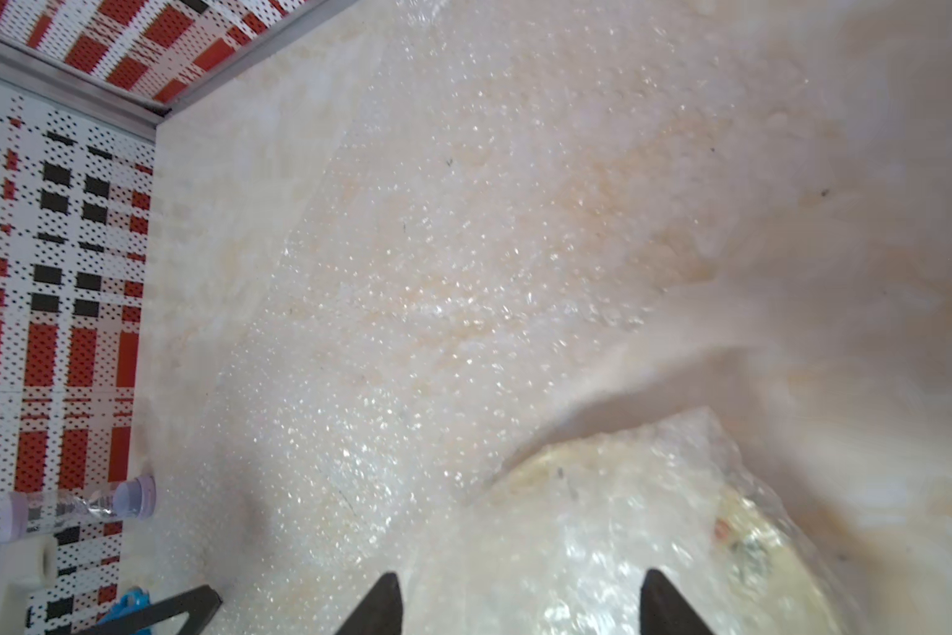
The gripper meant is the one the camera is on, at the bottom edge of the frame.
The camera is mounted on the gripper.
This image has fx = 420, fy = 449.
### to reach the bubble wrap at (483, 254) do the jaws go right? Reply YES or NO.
NO

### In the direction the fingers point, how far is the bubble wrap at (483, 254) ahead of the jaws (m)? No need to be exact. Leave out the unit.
0.17

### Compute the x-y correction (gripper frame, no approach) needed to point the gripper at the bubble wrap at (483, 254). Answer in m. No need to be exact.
0.02 to the left and 0.04 up

